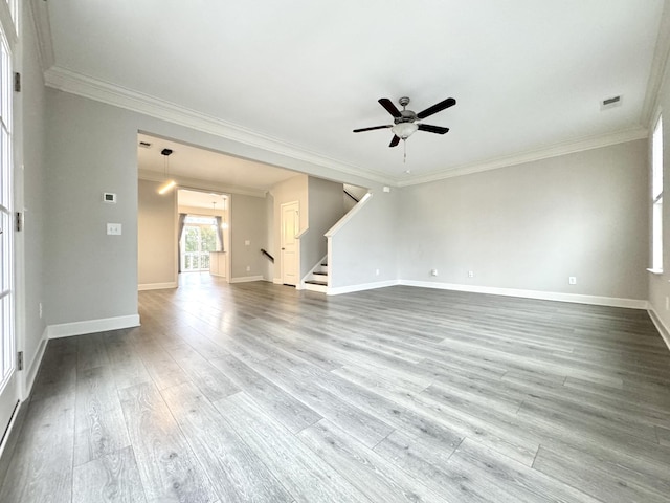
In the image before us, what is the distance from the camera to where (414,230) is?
272 inches

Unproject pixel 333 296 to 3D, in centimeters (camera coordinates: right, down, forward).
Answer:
(-3, 90, 541)

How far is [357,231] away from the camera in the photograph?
6109mm

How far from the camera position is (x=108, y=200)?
3062 mm

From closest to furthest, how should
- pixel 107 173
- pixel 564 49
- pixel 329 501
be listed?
pixel 329 501, pixel 564 49, pixel 107 173

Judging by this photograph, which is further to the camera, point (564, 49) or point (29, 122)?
point (564, 49)

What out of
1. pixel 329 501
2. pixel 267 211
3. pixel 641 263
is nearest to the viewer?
pixel 329 501

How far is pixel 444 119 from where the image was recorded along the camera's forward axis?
3844 millimetres

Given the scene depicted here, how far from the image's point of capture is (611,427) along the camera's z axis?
141 cm

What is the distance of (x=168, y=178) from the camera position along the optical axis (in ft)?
21.6

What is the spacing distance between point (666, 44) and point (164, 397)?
4.87 m

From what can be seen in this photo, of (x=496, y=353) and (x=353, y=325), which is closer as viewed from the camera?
(x=496, y=353)

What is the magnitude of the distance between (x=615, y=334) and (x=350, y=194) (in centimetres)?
668

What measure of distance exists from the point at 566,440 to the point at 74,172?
456 cm

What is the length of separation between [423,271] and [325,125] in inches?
171

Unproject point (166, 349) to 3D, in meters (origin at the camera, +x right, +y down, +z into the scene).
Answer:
(-1.56, 0.91, 2.49)

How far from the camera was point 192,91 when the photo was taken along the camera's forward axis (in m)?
3.13

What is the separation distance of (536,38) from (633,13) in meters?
0.63

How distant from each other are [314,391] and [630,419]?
5.82ft

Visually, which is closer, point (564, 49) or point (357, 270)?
point (564, 49)

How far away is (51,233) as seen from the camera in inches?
108

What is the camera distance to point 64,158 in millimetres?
2812

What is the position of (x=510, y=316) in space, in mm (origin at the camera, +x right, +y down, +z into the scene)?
(2415, 901, 3701)
